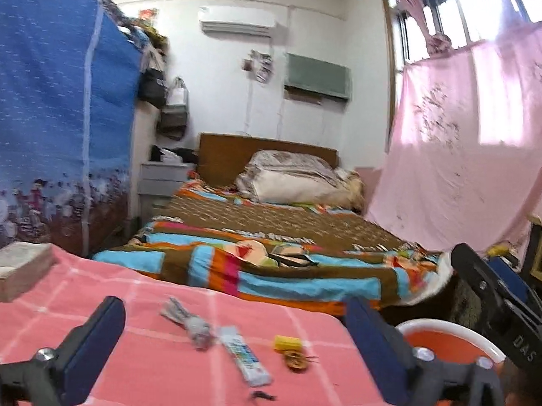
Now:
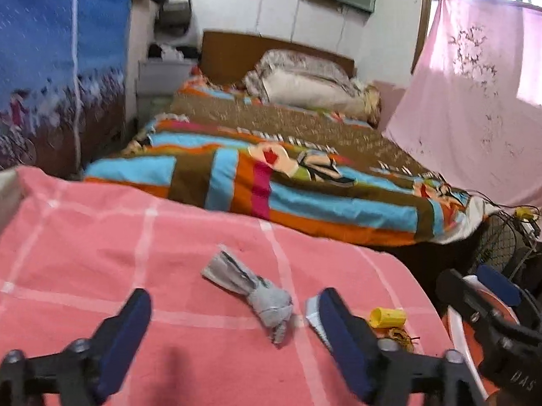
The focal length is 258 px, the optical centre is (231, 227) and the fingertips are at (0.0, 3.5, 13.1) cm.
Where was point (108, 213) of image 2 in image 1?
[110, 280]
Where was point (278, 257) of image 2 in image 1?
[212, 308]
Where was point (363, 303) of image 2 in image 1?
[271, 336]
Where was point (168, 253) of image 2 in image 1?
[144, 301]
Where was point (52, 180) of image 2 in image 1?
[73, 256]
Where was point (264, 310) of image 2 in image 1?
[189, 328]
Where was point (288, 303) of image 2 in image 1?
[205, 326]
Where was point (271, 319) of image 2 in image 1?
[192, 332]
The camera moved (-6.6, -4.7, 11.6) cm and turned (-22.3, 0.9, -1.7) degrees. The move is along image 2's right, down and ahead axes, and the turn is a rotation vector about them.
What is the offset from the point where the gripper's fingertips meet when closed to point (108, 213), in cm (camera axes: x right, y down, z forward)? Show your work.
Same point in image 1: (110, 280)
Lens distortion: too large to triangulate
Estimated depth: about 20.8 cm
Right of the camera: about -10.8 cm
Down from the camera: about -1.2 cm
Offset = (right, down, depth) - fingertips = (-10.8, -1.2, 20.8) - (0.0, 3.5, 13.1) = (-10.8, -4.7, 7.7) cm
Would the fingertips close on that exact spot? no
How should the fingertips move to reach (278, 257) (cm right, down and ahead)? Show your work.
Same point in image 1: (212, 308)
Lens distortion: small
With the camera's turn undone = (212, 308) rotated by (22.3, -0.9, 1.7) degrees = (208, 204)
Shift in x = 208 - 278 = -70 px
Pixels from centre = 208 - 231 = -23 px
Depth = (focal length * move right - pixels from centre * move ahead) / shift = (258 * (-6.6) - (-23) * 11.6) / (-70) = (-1702.8 - (-266.8)) / (-70) = -1436 / (-70) = 20.5 cm
Right of the camera = (x - centre x) * depth / focal length = (278 - 231) * 20.5 / 258 = 3.7 cm
Down from the camera = (y - centre y) * depth / focal length = (257 - 227) * 20.5 / 258 = 2.4 cm
Offset = (right, down, depth) - fingertips = (3.7, 2.4, 20.5) - (0.0, 3.5, 13.1) = (3.7, -1.1, 7.4) cm
Would the fingertips close on that exact spot? no
